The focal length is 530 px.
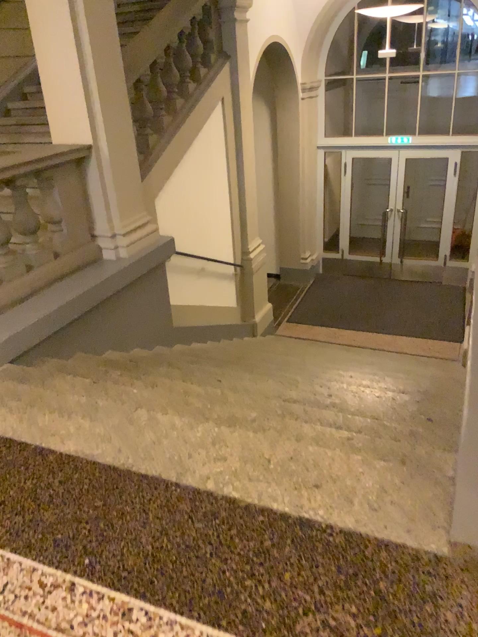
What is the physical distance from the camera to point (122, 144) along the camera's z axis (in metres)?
4.22

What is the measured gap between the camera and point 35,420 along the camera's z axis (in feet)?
7.66

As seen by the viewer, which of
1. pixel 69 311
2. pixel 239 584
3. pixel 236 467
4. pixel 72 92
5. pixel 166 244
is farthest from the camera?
pixel 166 244

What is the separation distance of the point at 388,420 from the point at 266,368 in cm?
140

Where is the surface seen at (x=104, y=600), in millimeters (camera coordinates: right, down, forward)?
(-385, 833, 1533)

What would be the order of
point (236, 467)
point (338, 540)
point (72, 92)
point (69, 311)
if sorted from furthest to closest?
1. point (72, 92)
2. point (69, 311)
3. point (236, 467)
4. point (338, 540)

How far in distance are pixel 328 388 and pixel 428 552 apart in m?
1.87

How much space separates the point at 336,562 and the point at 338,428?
0.96 metres

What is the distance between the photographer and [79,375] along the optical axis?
2830 mm

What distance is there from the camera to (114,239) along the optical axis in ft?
14.2

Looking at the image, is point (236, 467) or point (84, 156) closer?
point (236, 467)

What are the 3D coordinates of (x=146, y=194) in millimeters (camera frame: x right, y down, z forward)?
(-773, -998, 4508)

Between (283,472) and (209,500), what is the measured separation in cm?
30

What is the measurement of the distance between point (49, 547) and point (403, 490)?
1.20 m

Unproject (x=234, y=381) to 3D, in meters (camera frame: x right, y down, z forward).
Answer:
(-0.02, 0.44, 3.39)

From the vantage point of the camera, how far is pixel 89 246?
4191mm

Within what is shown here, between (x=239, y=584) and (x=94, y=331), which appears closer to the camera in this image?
(x=239, y=584)

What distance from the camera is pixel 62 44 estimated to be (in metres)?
3.76

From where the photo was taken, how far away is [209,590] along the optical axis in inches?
60.8

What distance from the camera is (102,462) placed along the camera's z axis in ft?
6.75

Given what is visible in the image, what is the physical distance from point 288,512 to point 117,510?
592 millimetres

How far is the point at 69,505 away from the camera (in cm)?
188

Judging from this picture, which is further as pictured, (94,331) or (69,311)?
(94,331)
